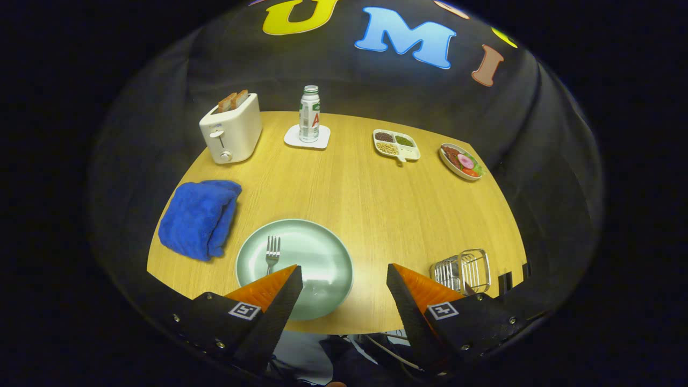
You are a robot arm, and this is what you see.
the spot at pixel (216, 201) depth estimate: 24.9 centimetres
the spot at pixel (378, 233) depth estimate: 35.5 centimetres
the spot at pixel (431, 94) depth estimate: 51.9 centimetres
the spot at pixel (249, 286) depth estimate: 9.1 centimetres
the spot at pixel (317, 113) depth estimate: 42.8 centimetres
the spot at pixel (341, 133) depth estimate: 56.0 centimetres
